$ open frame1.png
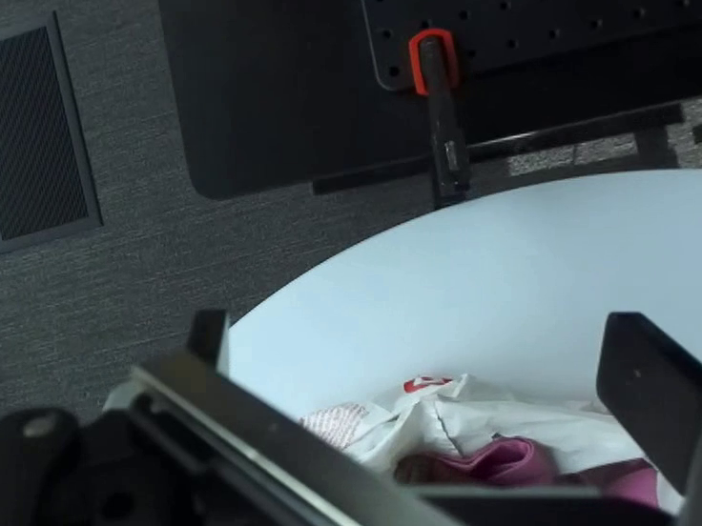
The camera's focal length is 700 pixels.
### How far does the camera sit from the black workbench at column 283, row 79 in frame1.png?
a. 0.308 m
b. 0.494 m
b

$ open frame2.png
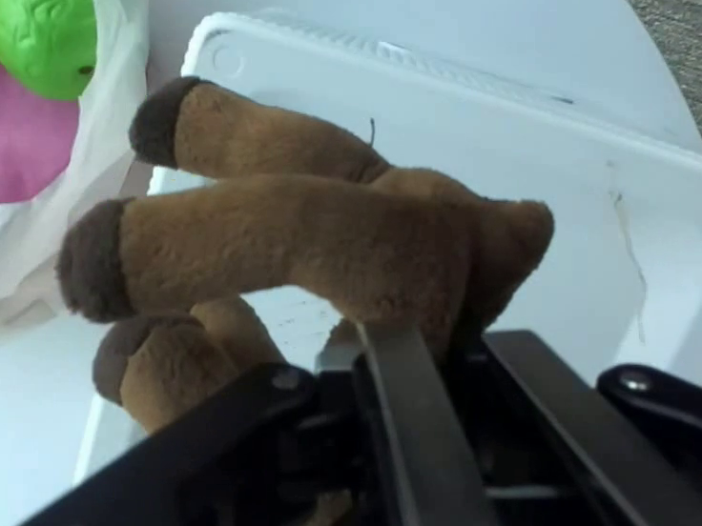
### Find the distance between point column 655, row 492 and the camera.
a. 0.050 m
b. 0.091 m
b

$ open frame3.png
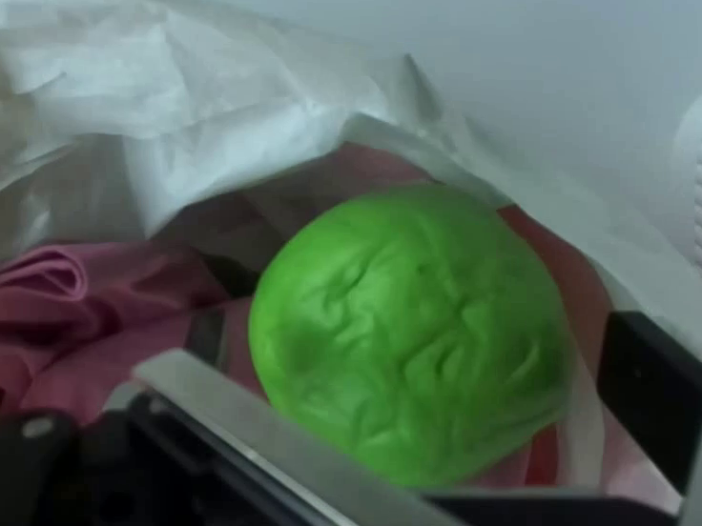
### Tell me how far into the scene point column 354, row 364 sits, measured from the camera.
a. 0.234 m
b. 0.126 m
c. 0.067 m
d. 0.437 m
b

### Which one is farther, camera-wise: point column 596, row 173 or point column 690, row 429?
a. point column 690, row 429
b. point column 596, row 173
b

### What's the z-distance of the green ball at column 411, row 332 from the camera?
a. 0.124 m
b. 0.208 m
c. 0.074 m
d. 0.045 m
a

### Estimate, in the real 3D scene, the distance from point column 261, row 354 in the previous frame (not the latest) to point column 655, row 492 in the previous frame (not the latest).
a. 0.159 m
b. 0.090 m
b

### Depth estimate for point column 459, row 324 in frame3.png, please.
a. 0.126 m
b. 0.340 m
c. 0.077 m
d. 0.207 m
a

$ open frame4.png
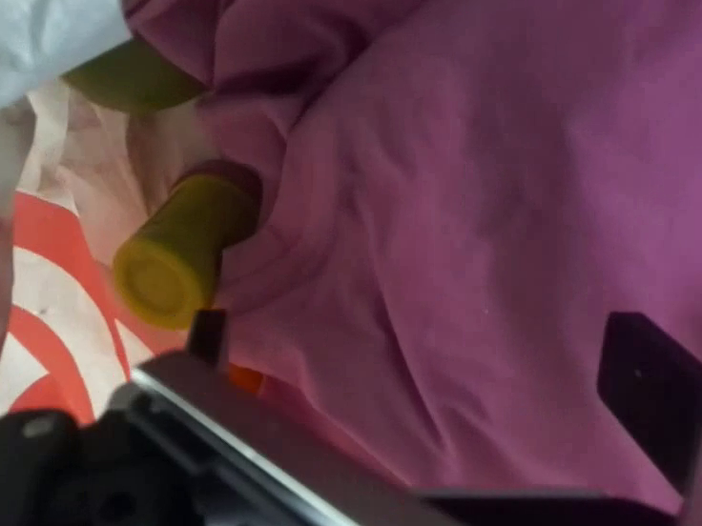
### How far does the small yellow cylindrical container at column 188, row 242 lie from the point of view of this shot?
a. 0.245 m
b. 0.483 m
a

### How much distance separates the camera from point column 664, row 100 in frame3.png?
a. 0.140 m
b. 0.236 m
b

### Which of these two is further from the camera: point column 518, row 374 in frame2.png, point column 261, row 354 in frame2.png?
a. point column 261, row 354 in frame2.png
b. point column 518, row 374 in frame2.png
a

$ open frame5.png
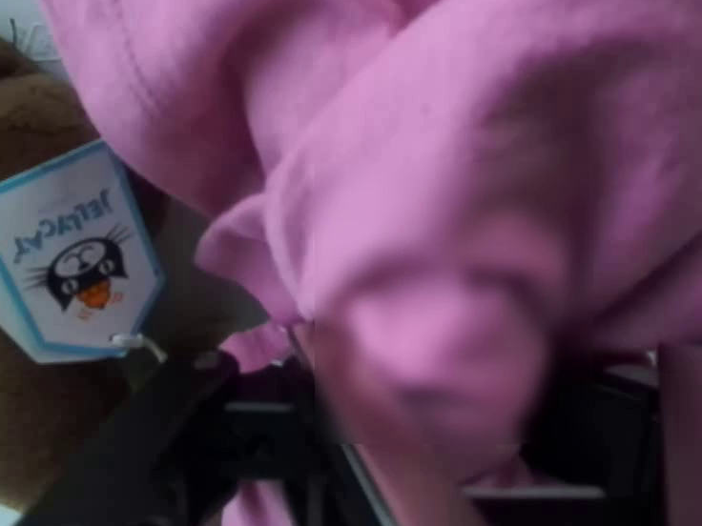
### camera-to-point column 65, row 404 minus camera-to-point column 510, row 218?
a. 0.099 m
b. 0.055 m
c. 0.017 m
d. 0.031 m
b

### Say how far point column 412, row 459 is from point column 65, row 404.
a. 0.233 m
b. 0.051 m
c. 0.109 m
c

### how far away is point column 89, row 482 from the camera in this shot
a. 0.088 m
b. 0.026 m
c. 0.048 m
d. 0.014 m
a

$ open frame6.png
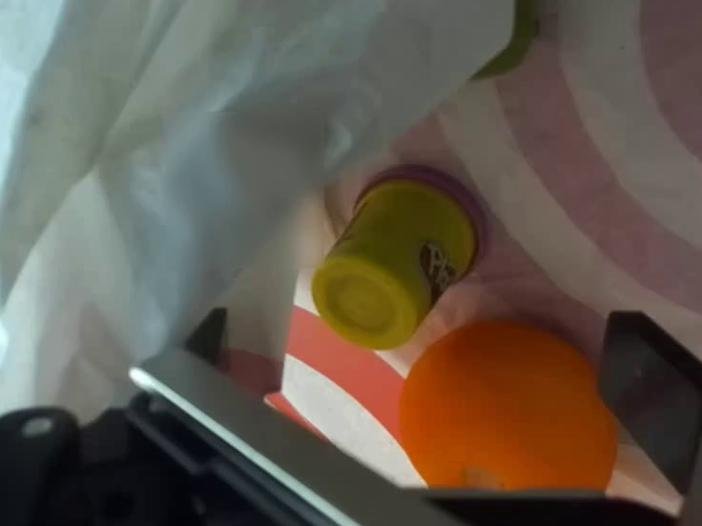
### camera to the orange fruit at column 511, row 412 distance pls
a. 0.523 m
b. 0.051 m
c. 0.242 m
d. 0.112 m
c

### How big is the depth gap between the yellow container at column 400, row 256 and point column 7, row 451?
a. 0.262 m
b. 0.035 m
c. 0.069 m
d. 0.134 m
d

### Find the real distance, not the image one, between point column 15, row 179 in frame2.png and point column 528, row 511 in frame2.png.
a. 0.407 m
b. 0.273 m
a

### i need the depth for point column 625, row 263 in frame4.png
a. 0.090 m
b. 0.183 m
b

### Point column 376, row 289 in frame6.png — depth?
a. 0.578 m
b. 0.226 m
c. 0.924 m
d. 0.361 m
b

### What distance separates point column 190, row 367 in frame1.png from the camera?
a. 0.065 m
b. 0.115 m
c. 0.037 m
b

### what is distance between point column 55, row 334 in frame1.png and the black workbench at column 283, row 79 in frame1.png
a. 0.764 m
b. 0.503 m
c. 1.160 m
c

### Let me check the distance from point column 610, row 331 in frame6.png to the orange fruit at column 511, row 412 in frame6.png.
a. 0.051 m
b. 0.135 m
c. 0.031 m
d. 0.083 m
d

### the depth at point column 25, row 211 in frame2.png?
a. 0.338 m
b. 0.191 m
a

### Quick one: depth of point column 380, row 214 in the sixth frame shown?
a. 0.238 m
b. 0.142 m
a

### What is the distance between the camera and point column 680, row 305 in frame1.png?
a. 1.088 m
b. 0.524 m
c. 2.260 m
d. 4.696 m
b

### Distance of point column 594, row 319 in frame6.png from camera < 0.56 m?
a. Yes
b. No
a

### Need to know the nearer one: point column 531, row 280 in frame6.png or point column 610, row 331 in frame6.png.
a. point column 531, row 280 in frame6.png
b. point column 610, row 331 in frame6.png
b

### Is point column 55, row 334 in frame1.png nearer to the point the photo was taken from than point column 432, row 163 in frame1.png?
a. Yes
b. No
b

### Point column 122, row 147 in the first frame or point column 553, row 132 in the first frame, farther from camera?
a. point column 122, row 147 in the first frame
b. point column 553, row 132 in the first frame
a

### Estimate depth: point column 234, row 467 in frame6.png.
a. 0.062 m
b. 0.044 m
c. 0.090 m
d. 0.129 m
c

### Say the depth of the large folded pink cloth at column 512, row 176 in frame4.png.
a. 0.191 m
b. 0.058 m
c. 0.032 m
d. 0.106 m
a

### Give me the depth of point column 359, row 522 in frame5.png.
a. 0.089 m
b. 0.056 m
a

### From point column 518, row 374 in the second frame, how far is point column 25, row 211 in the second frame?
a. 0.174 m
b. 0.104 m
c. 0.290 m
c

